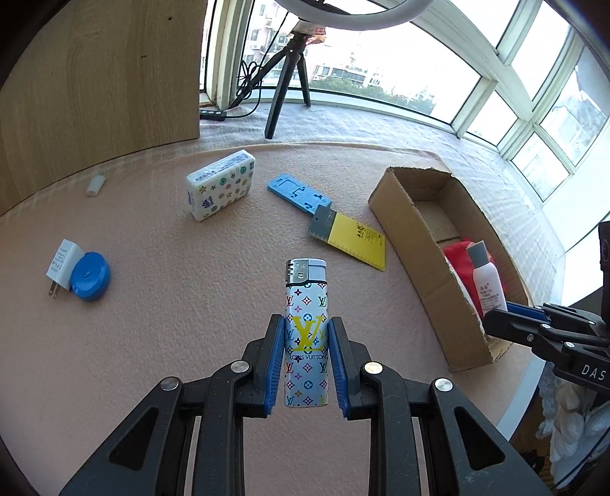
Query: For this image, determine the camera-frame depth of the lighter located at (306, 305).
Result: approximately 4.6 inches
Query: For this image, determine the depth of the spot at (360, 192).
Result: approximately 12.6 inches
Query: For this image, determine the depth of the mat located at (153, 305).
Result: approximately 6.9 inches
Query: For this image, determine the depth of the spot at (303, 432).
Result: approximately 6.1 inches
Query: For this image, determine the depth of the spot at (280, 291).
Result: approximately 8.5 inches
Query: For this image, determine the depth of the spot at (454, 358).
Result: approximately 8.1 inches
